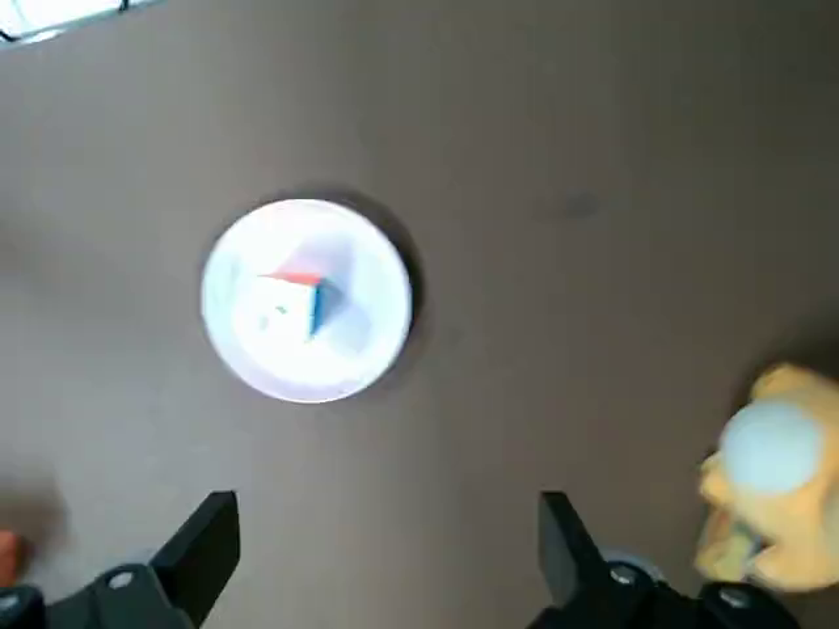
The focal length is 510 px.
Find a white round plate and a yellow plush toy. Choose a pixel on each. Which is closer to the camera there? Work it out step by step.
White round plate: pixel (367, 347), depth ≈ 47.2 cm
Yellow plush toy: pixel (775, 485), depth ≈ 38.7 cm
Comparison: 38.7 < 47.2
Answer: yellow plush toy
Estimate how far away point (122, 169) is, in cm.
45.3
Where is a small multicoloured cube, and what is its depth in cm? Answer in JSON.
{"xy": [295, 303], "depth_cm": 42.4}
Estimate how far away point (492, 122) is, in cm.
44.6
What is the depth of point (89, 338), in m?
0.48
